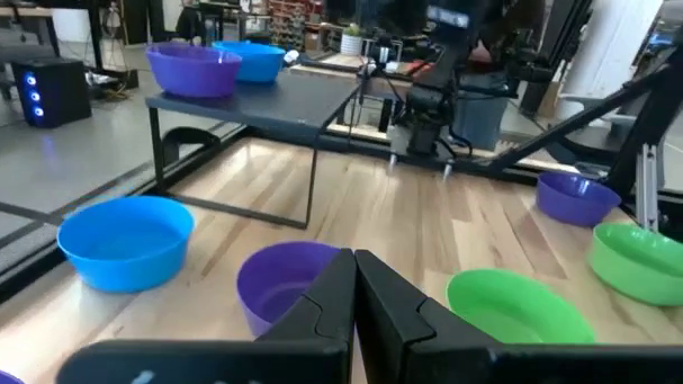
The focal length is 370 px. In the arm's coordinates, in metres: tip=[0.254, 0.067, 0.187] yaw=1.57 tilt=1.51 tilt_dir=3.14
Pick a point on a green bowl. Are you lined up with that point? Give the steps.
Green bowl: at (623, 264)
Going straight down, the gripper lands: below the image
Offset right in the image ≈ 0.327 m
Offset up in the image ≈ 0.247 m
Image right, in the arm's axes = (cos(yaw), sin(yaw)) = (cos(1.57), sin(1.57)) = (0.001, 1.000)
Image up, in the arm's axes = (-sin(yaw), cos(yaw)) = (-1.000, 0.001)
Move = offset right × image right + offset up × image up = 0.327 × (0.001, 1.000) + 0.247 × (-1.000, 0.001) = (-0.247, 0.327) m
Target = tip + move = (0.254, 0.067) + (-0.247, 0.327) = (0.007, 0.394) m
Distance to move = √((-0.247)² + 0.327²) = 0.410 m
Lined up (within 0.02 m)? 0.410 ≥ 0.02, so no
